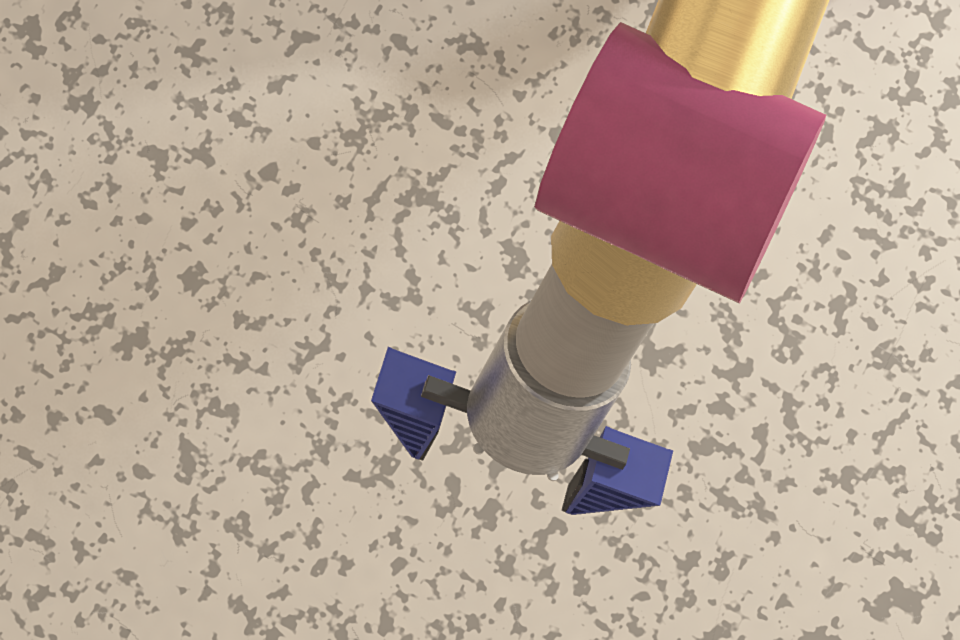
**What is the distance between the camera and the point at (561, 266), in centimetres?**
114 cm

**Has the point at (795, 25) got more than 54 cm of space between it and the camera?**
yep

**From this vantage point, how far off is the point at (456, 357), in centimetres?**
171 cm

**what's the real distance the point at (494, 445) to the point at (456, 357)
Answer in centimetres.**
46 cm

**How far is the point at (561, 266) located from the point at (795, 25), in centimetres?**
13 cm

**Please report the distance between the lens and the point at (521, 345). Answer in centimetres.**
120 cm

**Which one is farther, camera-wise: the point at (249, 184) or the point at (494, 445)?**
the point at (249, 184)

